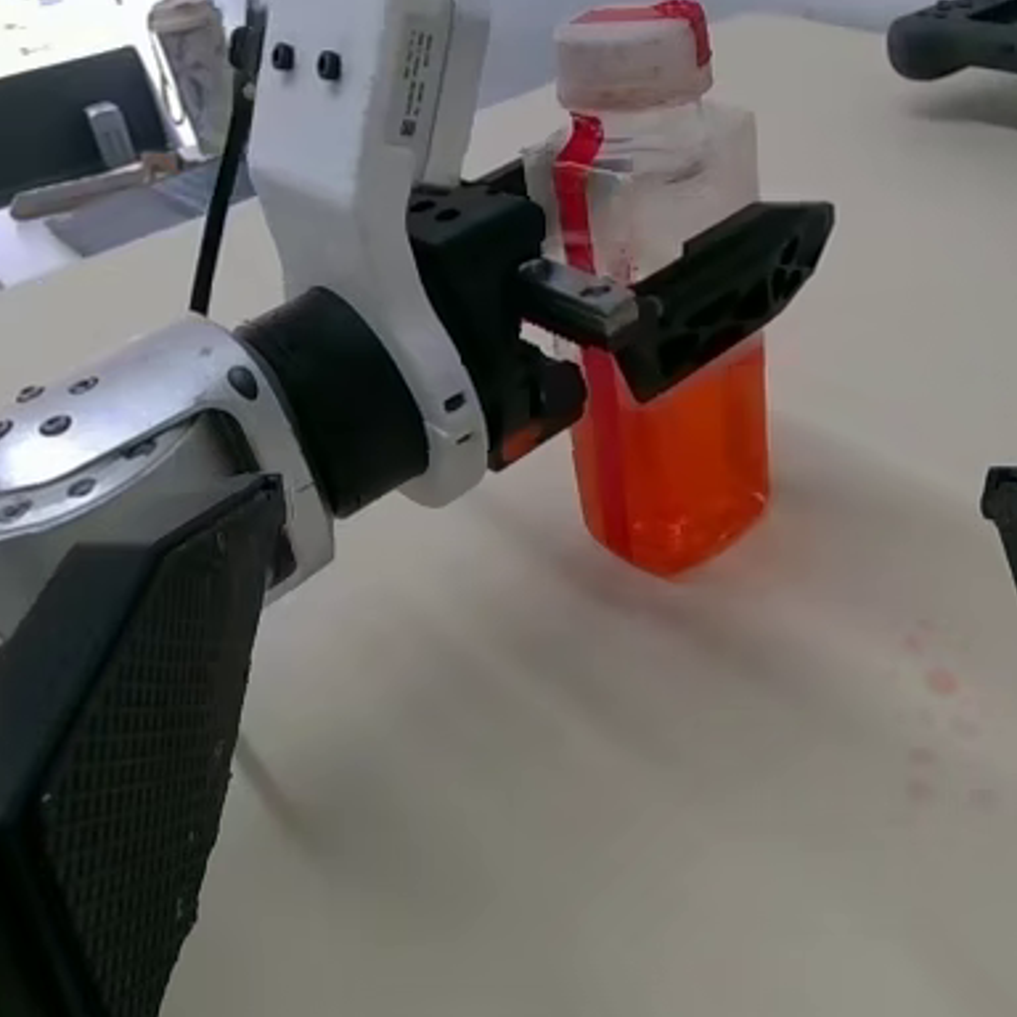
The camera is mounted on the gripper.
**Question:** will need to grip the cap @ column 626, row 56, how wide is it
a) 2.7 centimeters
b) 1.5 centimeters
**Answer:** a

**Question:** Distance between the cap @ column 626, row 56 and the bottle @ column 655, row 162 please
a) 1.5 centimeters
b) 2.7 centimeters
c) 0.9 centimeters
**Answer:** b

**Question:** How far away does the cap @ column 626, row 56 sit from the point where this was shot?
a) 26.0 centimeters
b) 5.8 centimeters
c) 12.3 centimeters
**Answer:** a

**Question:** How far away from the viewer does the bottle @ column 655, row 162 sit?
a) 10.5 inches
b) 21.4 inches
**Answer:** a

